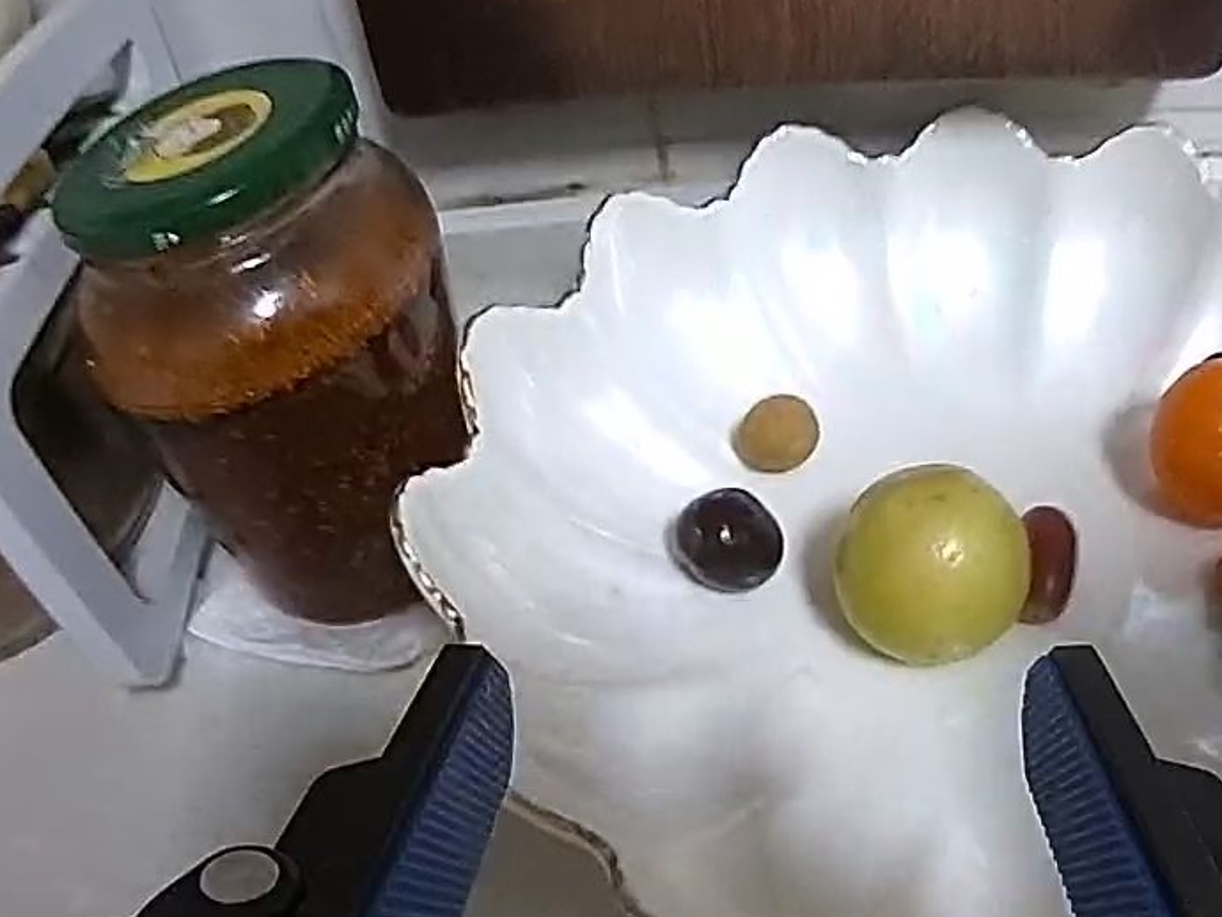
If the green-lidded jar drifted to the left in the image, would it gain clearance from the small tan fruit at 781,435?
yes

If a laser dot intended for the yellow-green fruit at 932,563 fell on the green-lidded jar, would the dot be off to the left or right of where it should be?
left

